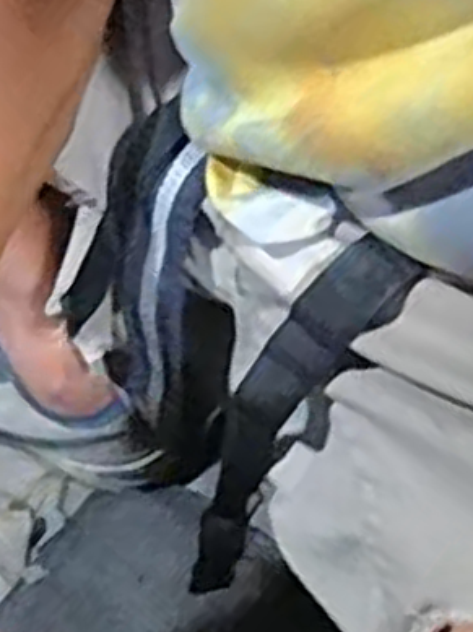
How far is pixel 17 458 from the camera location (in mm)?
688

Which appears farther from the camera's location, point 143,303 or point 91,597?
point 91,597

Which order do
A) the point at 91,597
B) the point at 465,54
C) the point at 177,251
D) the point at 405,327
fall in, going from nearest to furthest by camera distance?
1. the point at 465,54
2. the point at 405,327
3. the point at 177,251
4. the point at 91,597

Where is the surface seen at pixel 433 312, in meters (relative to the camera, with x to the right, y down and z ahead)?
(0.065, -0.001, 0.369)

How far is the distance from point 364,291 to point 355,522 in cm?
9.4

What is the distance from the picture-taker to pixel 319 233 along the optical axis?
0.383 meters

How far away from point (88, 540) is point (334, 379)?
0.321m

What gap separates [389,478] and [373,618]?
5.7 centimetres

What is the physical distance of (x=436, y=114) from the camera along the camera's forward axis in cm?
27.9

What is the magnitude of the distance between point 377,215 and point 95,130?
176 millimetres

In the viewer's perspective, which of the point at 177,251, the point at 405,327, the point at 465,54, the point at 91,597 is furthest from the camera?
the point at 91,597

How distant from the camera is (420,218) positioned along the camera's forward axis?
0.330 meters

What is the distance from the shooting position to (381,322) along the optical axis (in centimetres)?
37.3

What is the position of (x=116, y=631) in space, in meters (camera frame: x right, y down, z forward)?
(-0.072, 0.190, 0.645)

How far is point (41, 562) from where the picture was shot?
2.171 ft

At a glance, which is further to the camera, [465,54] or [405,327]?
[405,327]

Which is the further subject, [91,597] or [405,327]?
[91,597]

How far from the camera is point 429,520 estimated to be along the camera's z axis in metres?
0.364

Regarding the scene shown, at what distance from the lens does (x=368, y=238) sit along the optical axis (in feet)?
1.215

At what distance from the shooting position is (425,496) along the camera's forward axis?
1.206 ft

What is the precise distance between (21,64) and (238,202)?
92mm

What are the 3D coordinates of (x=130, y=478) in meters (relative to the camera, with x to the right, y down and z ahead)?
(-0.068, 0.105, 0.694)

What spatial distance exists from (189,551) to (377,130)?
0.428 meters
